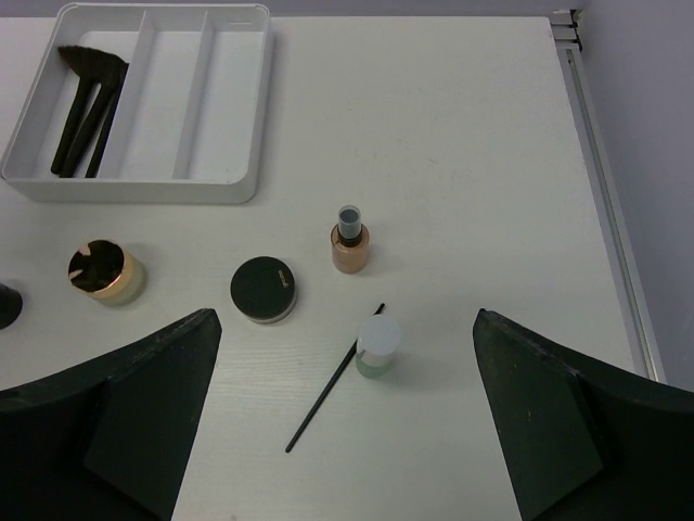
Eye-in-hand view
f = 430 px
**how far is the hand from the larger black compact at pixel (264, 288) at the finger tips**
10.8 in.

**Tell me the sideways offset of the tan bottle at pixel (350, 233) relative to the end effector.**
Right by 0.2 in.

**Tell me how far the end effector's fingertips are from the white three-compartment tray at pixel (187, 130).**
16.8 in.

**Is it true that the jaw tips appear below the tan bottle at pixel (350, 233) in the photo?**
Yes.

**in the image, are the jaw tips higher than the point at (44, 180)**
No.

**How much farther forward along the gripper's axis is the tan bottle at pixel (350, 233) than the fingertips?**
7.1 in.

